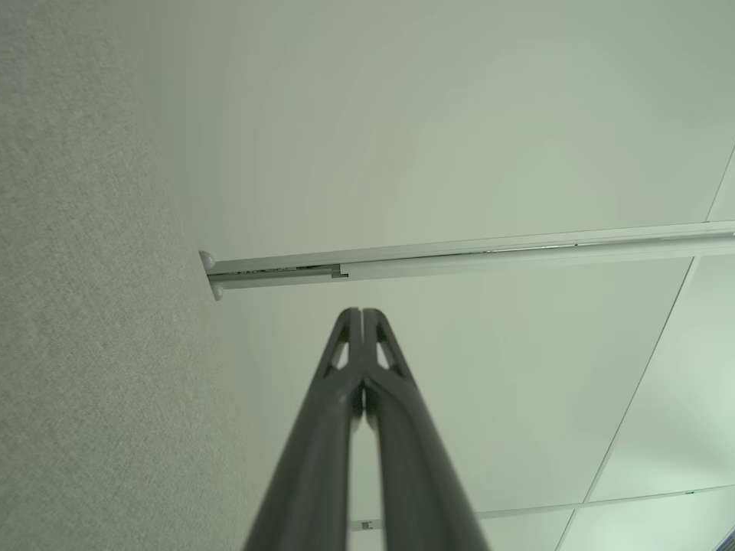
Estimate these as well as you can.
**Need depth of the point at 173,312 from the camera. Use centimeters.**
approximately 29.2 centimeters

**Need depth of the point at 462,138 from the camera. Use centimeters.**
approximately 64.8 centimeters

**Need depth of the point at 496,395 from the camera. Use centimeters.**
approximately 89.8 centimeters

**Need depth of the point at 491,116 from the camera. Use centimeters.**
approximately 63.3 centimeters

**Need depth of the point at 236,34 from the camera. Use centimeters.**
approximately 56.5 centimeters

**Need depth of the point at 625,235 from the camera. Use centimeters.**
approximately 70.2 centimeters

